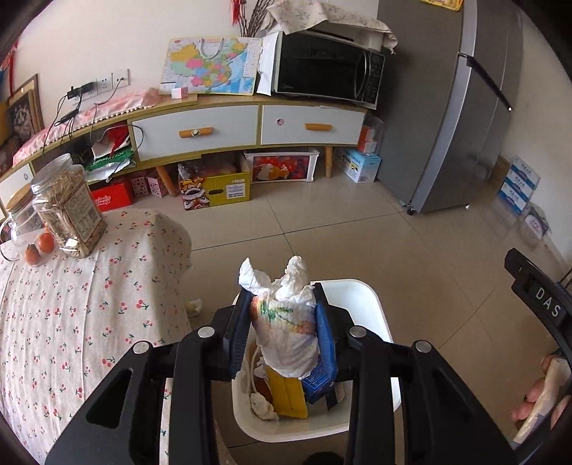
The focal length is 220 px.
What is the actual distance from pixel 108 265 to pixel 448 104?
44.60 inches

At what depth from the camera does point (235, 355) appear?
2.81 inches

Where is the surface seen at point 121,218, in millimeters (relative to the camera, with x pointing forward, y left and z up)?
(318, 287, 33)

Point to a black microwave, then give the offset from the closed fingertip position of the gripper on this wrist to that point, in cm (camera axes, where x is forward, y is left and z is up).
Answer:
(324, 67), offset (49.1, -15.8, 65.4)

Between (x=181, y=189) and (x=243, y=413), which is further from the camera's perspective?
(x=181, y=189)

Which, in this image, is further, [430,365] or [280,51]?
[280,51]

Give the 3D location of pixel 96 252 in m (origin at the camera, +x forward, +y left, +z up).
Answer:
(0.259, 0.297, -0.026)

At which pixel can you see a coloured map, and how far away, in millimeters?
(210, 63), 677 millimeters

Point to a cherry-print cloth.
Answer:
[71, 322]

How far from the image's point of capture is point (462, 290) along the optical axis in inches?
25.57

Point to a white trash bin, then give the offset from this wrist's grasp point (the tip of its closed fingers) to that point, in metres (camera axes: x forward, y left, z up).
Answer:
[371,297], offset (0.193, -0.145, -0.062)

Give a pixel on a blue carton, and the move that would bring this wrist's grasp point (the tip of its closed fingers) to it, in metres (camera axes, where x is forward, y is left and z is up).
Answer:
(317, 382), offset (0.203, -0.065, -0.230)

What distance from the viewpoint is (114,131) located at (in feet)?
2.012

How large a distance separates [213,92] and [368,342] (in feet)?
3.212

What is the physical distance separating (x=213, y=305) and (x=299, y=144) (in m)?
0.717

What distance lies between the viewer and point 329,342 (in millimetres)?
73

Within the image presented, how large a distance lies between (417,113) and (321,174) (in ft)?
1.933

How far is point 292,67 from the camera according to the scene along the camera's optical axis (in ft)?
1.955

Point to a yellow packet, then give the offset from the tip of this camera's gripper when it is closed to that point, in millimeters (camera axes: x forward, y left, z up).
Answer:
[288, 393], offset (188, -12, -243)

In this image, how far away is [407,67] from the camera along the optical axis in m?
0.667

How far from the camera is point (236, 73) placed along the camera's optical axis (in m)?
0.719

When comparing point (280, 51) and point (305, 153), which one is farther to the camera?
point (305, 153)

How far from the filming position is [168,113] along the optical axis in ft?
1.997
